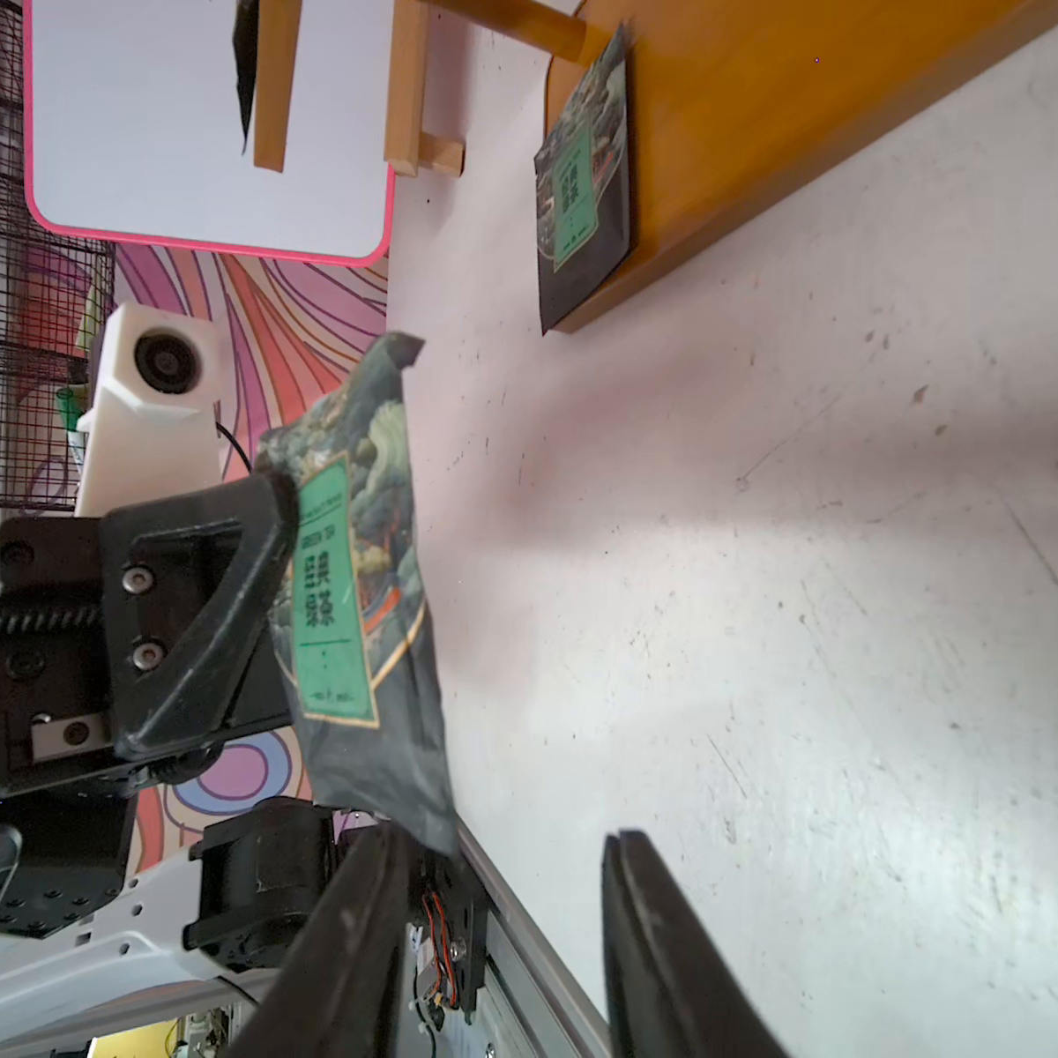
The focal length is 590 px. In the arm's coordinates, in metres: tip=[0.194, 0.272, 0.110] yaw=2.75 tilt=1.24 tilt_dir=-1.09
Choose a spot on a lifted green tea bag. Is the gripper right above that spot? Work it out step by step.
Lifted green tea bag: pixel (354, 585)
Where the gripper would land: (913, 806)
Gap right in the picture ≈ -0.029 m
Gap up in the picture ≈ 0.043 m
Picture right, in the arm's axes = (cos(yaw), sin(yaw)) = (cos(2.75), sin(2.75)) = (-0.924, 0.382)
Picture up, in the arm's axes = (-sin(yaw), cos(yaw)) = (-0.382, -0.924)
Move = gap right × picture right + gap up × picture up = -0.029 × (-0.924, 0.382) + 0.043 × (-0.382, -0.924) = (0.010, -0.051) m
Target = tip + move = (0.194, 0.272) + (0.010, -0.051) = (0.204, 0.221) m
Length of the move = √(0.010² + (-0.051)²) = 0.052 m
Lined up (within 0.02 m)? 0.052 ≥ 0.02, so no
